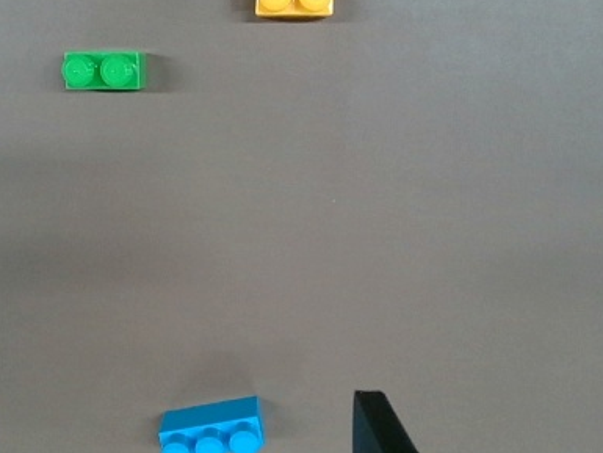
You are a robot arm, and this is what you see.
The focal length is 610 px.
Prompt: Tap the blue brick near (212,430) on its left side, camera view. Does the blue brick near (212,430) end up closer or farther, relative to the green brick near (90,69)?
Response: farther

Prompt: Relative to the green brick near (90,69), is steering to the right a move away from or toward it?
Response: away from

